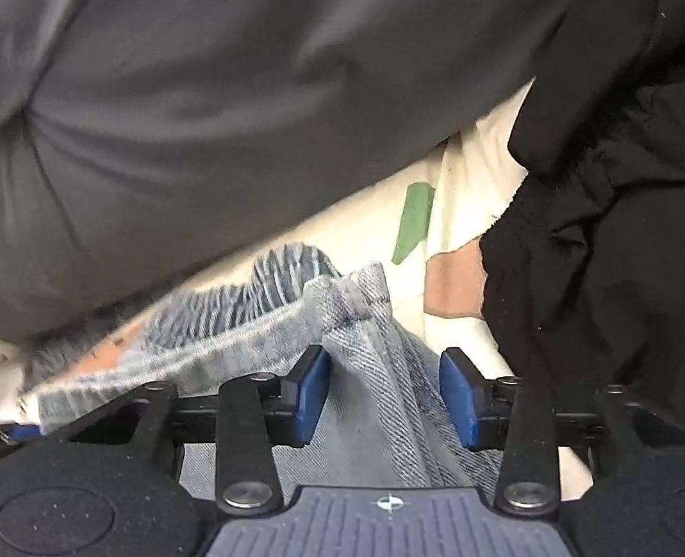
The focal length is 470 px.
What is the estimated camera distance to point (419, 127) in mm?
280

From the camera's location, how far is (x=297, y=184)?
316mm

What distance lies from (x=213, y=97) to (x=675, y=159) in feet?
0.822

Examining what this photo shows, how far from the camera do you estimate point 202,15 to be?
0.234 meters

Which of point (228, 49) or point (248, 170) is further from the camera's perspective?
point (248, 170)

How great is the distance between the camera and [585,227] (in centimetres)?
19.1

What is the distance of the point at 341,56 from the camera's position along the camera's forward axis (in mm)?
248

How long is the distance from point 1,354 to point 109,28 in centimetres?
40.2

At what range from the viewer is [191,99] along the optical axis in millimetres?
271

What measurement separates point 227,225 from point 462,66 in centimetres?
19.7

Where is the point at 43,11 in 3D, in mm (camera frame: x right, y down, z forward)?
(-199, -165, 230)

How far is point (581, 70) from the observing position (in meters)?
0.184

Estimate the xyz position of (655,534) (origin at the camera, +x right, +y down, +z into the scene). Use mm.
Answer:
(34, 30, 40)

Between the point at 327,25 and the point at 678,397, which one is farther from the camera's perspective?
the point at 327,25

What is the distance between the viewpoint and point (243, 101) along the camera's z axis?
0.889 ft

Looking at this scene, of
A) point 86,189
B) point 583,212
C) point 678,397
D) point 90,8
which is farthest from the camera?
point 86,189

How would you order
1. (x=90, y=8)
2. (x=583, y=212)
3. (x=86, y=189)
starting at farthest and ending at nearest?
(x=86, y=189)
(x=90, y=8)
(x=583, y=212)

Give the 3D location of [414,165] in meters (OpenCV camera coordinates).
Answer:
(0.047, -0.074, 0.309)

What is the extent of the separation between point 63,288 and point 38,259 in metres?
0.035

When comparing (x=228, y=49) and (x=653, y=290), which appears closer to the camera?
(x=653, y=290)

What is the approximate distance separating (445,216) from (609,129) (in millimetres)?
110

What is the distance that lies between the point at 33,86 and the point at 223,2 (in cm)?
15.9

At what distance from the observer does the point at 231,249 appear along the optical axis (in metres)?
0.366
